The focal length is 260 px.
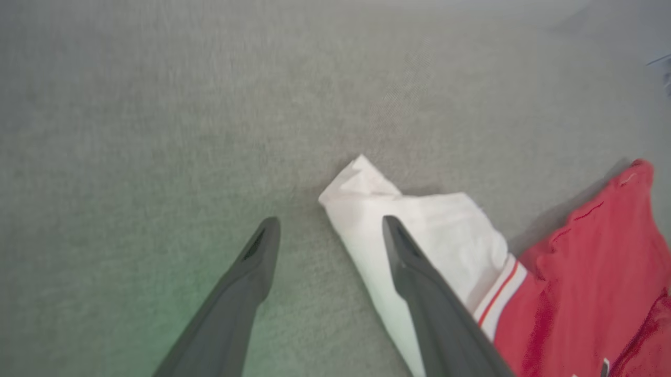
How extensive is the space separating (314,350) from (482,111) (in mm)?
235

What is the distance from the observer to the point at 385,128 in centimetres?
19.3

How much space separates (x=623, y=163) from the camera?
30.6 centimetres

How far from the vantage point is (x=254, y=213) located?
0.485 ft

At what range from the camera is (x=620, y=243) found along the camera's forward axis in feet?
0.851

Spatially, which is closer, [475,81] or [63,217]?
[63,217]

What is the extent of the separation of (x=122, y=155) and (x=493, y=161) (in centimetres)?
26.6

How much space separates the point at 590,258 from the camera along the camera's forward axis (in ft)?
0.753

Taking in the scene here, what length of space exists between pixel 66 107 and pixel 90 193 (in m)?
0.052

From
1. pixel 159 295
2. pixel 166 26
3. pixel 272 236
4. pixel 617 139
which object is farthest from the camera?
pixel 617 139

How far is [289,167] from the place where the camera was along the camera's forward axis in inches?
6.35

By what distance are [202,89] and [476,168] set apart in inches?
8.32

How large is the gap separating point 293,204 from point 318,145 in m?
0.043

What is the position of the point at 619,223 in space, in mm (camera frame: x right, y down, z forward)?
(313, 49, 266)

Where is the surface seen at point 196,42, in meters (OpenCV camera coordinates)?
(-0.092, -0.091, 0.168)

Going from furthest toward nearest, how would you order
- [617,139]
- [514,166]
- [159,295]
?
[617,139], [514,166], [159,295]

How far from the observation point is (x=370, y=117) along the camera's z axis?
192 millimetres

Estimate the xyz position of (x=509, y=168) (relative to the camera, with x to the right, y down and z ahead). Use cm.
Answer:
(15.5, -0.9, 22.5)

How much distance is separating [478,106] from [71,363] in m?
0.323

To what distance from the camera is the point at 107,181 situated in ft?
0.428

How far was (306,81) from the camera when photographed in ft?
0.602

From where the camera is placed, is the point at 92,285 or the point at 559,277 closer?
the point at 92,285

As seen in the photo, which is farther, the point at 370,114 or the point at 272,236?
the point at 370,114
